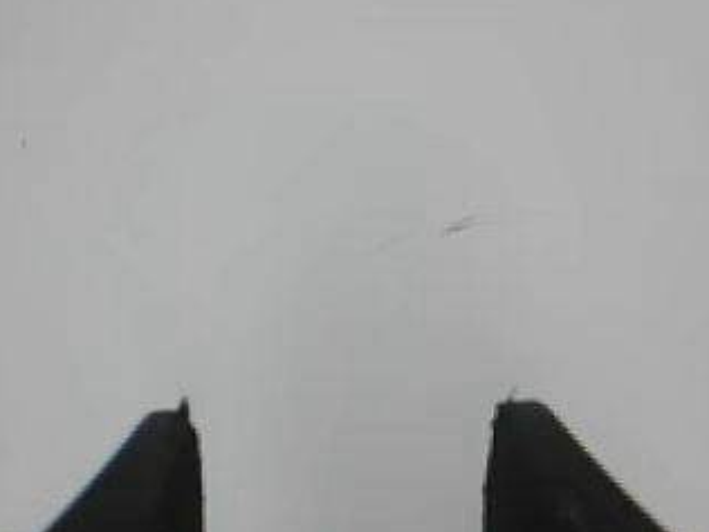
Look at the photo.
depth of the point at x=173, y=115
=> roughly 45.4 cm
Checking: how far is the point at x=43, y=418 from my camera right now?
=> roughly 38.2 cm
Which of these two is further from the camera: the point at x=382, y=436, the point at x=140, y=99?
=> the point at x=140, y=99
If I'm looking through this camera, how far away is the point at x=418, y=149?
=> roughly 44.4 cm
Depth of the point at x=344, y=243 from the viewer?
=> roughly 42.0 cm
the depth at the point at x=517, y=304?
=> roughly 40.5 cm
